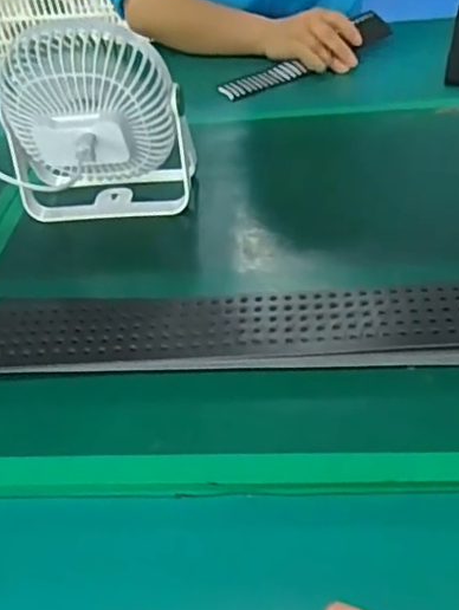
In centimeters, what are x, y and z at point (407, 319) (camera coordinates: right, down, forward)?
(12.7, 1.1, 46.8)

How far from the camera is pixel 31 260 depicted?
0.633 metres

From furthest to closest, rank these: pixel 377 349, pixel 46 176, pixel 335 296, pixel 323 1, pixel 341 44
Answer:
pixel 323 1 > pixel 341 44 > pixel 46 176 > pixel 335 296 > pixel 377 349

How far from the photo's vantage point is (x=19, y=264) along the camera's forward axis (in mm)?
626

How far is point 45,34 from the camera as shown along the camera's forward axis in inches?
21.57

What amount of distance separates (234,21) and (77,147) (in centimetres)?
41.5

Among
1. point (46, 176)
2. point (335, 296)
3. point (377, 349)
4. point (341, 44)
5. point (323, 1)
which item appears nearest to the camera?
point (377, 349)

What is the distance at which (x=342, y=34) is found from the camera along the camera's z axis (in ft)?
2.713

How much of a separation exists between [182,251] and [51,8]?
1138mm

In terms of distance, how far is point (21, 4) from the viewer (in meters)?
1.573

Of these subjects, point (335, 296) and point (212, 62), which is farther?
point (212, 62)

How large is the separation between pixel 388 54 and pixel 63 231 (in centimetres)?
47.2

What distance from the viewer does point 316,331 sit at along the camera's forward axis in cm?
47.3

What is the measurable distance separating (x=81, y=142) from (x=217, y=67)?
1.220 feet

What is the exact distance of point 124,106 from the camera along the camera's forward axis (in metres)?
0.558

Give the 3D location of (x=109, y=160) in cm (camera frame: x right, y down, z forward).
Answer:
(-10.2, -12.3, 58.0)

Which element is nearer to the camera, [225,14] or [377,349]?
[377,349]

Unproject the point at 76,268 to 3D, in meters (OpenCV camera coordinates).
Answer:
(-0.148, -0.034, 0.654)

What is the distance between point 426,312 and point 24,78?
14.72 inches

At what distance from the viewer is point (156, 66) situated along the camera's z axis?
0.563m

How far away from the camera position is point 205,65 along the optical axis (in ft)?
2.894

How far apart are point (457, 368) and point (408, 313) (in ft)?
0.173

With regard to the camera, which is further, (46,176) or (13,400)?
(46,176)
